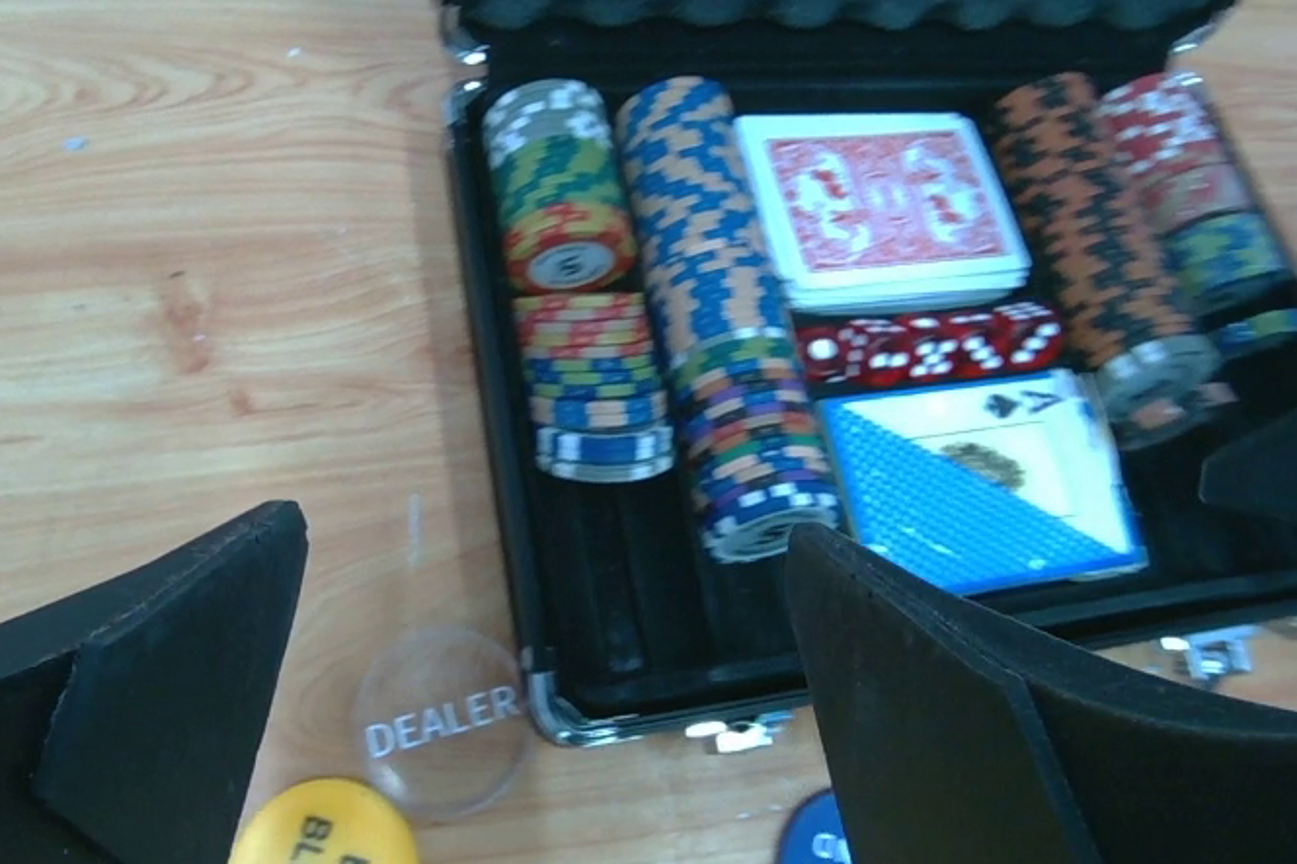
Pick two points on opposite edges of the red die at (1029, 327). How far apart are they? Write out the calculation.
Real size ≈ 2.2 cm
Edge pixels: (1024, 301), (1037, 366)
Size in the image = √((1037 - 1024)² + (366 - 301)²) = 66 px
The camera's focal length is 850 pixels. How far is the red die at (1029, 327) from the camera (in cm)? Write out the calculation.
Depth = focal length · real size / size in the image = 850 · 2.2 / 66 = 28.3 cm
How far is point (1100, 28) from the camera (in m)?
0.316
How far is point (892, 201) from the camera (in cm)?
28.7
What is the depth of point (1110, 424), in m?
0.283
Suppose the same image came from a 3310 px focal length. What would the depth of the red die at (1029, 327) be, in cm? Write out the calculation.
Depth = focal length · real size / size in the image = 3310 · 2.2 / 66 = 110.3 cm
